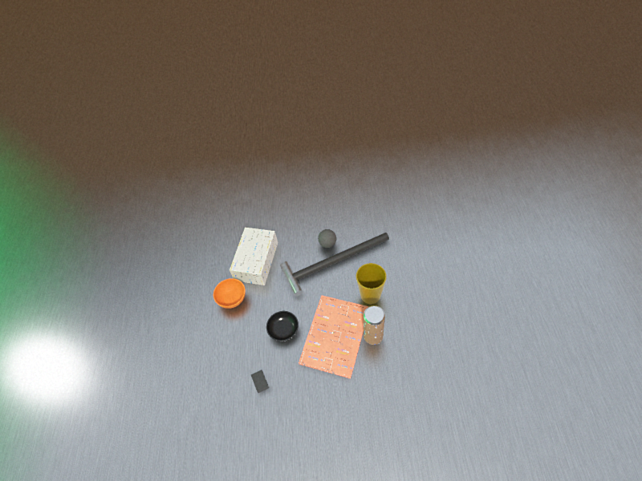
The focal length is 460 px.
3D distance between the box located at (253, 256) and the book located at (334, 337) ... 1.1 ft
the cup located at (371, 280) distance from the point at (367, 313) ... 0.6 ft
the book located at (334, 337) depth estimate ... 4.1 ft
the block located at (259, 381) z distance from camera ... 3.9 ft
